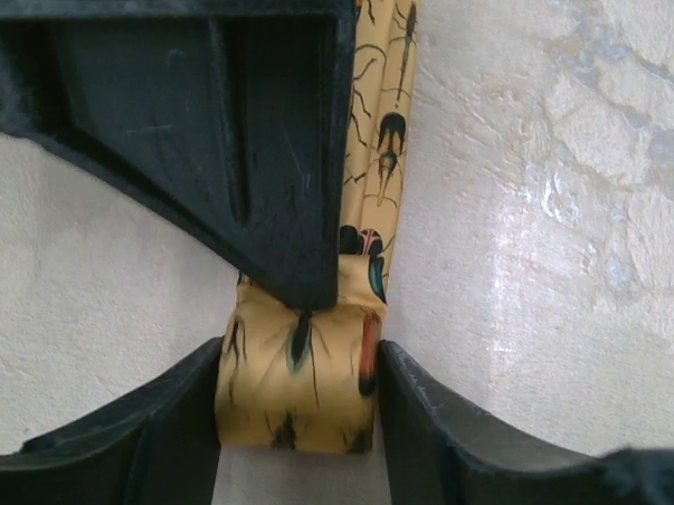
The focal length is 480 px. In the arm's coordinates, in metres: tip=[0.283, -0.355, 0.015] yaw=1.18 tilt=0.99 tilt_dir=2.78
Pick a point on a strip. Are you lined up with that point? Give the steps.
Strip: at (295, 390)
Where the gripper would land if lowered straight down: (303, 349)
Gap right in the image ~ 0.001 m
Gap up in the image ~ -0.009 m
Image right, in the arm's axes = (cos(yaw), sin(yaw)) = (cos(1.18), sin(1.18)) = (0.381, 0.925)
Image up, in the arm's axes = (-sin(yaw), cos(yaw)) = (-0.925, 0.381)
Move = gap right * image right + gap up * image up = 0.001 * (0.381, 0.925) + (-0.009) * (-0.925, 0.381) = (0.009, -0.003) m
Goal = tip + move = (0.283, -0.355) + (0.009, -0.003) = (0.292, -0.358) m
Distance to move = sqrt(0.009**2 + (-0.003)**2) = 0.009 m
Lined up (within 0.02 m)? 0.009 < 0.02, so yes
